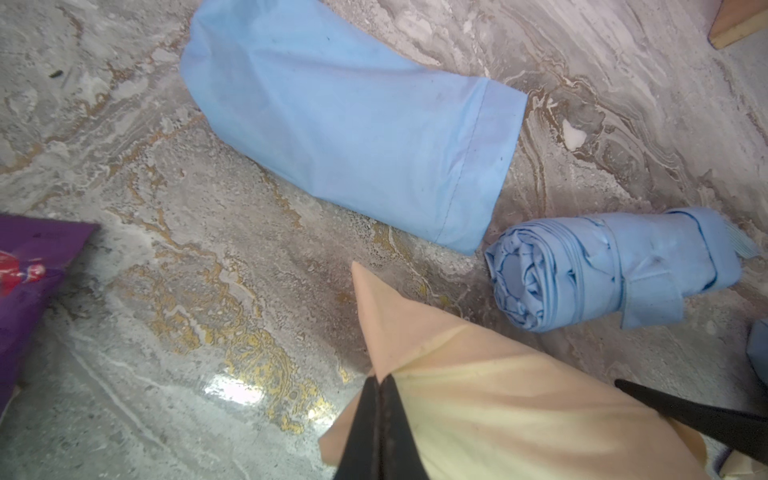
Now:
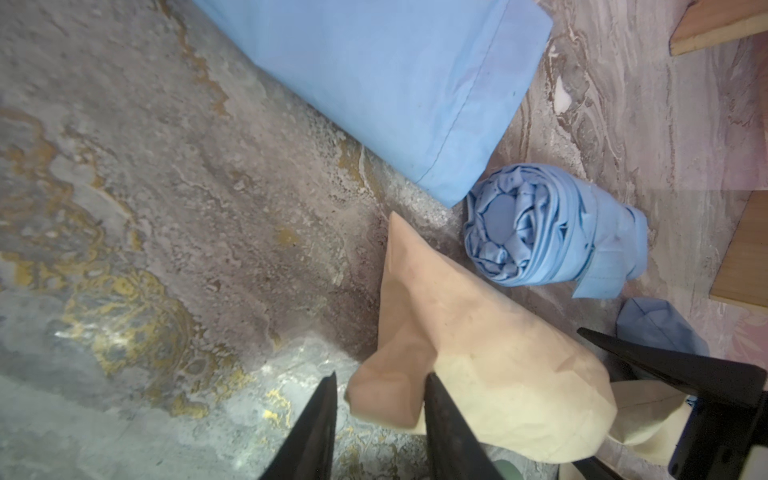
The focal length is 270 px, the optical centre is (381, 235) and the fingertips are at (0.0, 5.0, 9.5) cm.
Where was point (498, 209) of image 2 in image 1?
[509, 267]
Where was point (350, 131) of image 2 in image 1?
[376, 218]
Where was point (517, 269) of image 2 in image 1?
[536, 319]
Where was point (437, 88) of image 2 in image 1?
[433, 174]
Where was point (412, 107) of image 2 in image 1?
[417, 191]
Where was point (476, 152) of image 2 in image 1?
[479, 209]
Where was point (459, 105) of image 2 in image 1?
[455, 179]
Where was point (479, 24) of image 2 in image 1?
[460, 119]
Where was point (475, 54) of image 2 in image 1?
[461, 140]
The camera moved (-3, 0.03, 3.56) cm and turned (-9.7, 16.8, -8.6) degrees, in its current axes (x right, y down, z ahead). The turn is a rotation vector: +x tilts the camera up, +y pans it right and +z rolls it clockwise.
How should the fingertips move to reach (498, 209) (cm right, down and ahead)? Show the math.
Match in image 1: (509, 267)
Lens distortion: small
Without the rotation = (509, 267) rotated by (9.7, -16.8, 8.6) degrees = (419, 232)
Shift in x = 419 - 498 = -79 px
Pixels from centre = 419 - 381 = 38 px
Depth = (focal length · move right - pixels from centre · move ahead) / shift = (270 · (-3) - 38 · 3.56) / (-79) = (-810 - 135.28) / (-79) = -945.28 / (-79) = 12.0 cm
Right of the camera = (x - centre x) · depth / focal length = (498 - 381) · 12.0 / 270 = 5.2 cm
Down from the camera = (y - centre y) · depth / focal length = (209 - 235) · 12.0 / 270 = -1.2 cm
Offset = (right, down, depth) - fingertips = (5.2, -1.2, 12.0) - (0.0, 5.0, 9.5) = (5.2, -6.2, 2.5) cm
If I closed now, would that point be between the fingertips? no
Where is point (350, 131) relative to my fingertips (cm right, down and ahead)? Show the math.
Match in image 1: (376, 218)
Lens distortion: small
Without the rotation = (376, 218) rotated by (9.7, -16.8, 8.6) degrees = (299, 162)
Shift in x = 299 - 350 = -51 px
Pixels from centre = 299 - 381 = -82 px
Depth = (focal length · move right - pixels from centre · move ahead) / shift = (270 · (-3) - (-82) · 3.56) / (-51) = (-810 - (-291.92)) / (-51) = -518.08 / (-51) = 10.2 cm
Right of the camera ≈ -1.2 cm
Down from the camera ≈ -3.7 cm
Offset = (right, down, depth) - fingertips = (-1.2, -3.7, 10.2) - (0.0, 5.0, 9.5) = (-1.2, -8.7, 0.7) cm
If I closed now, would that point be between the fingertips? no
